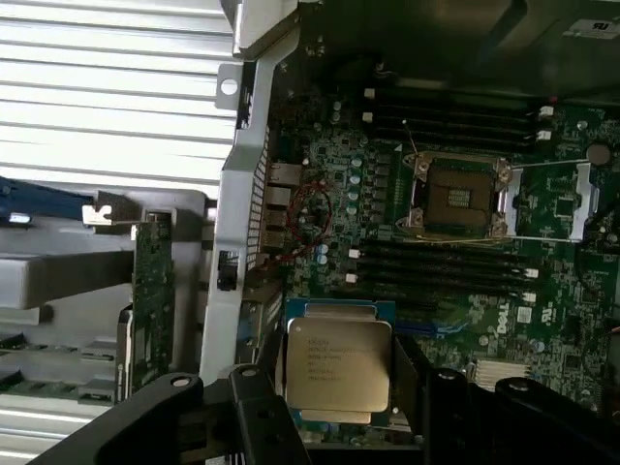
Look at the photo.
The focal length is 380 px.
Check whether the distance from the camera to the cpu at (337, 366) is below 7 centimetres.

no

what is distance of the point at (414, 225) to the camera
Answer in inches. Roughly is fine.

13

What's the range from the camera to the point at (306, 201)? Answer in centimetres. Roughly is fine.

34

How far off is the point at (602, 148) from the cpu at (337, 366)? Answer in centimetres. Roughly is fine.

33

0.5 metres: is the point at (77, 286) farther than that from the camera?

no

